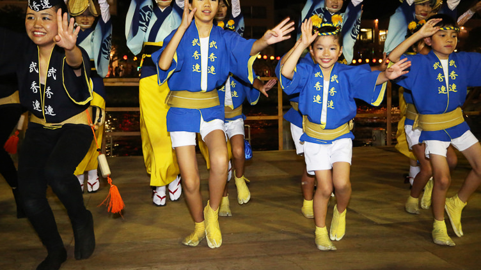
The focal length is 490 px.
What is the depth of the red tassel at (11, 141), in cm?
453.5
